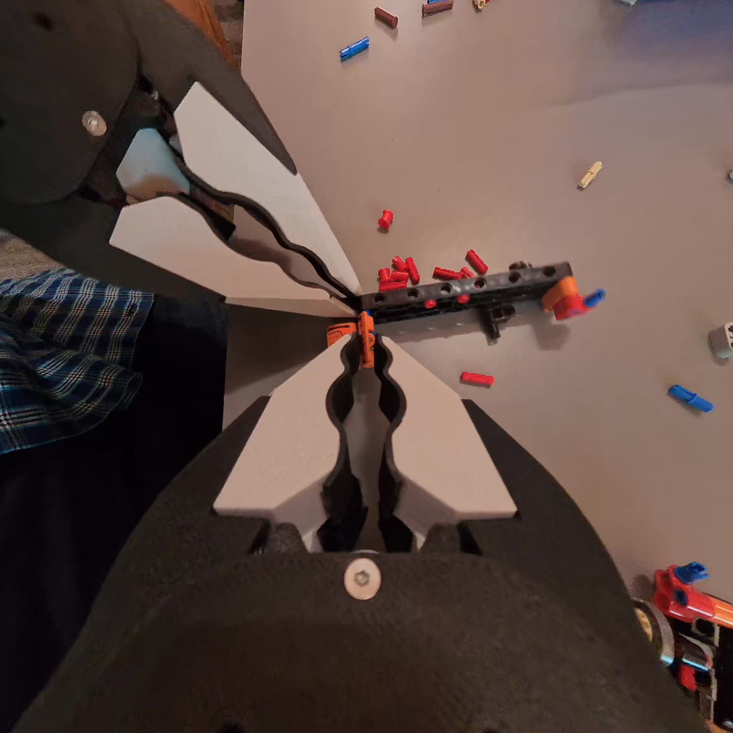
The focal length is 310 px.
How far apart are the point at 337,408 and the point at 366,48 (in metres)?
0.291

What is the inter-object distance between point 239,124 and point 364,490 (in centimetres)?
15.9

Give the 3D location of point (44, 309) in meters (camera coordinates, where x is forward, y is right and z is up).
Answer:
(0.264, -0.276, 0.049)

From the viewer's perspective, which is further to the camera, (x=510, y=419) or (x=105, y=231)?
(x=510, y=419)

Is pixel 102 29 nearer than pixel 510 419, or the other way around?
pixel 102 29

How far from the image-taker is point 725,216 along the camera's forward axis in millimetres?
170

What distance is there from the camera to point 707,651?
0.354ft

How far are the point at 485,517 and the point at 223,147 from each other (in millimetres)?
143

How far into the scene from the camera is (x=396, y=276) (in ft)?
0.573

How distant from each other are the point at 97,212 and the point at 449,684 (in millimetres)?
152

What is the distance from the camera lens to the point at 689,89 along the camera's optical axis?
0.196m

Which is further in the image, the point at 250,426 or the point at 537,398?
the point at 537,398

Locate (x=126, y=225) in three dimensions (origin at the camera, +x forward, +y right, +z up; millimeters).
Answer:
(108, -84, 49)

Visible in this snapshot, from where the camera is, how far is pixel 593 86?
0.204 meters

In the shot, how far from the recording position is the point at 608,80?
0.205 meters

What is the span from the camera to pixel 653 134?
19.0 centimetres

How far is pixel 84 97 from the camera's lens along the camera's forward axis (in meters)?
0.092

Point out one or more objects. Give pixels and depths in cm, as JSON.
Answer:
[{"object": "wheel", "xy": [661, 631], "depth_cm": 10.6}, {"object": "beam", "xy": [468, 287], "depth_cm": 14.7}]
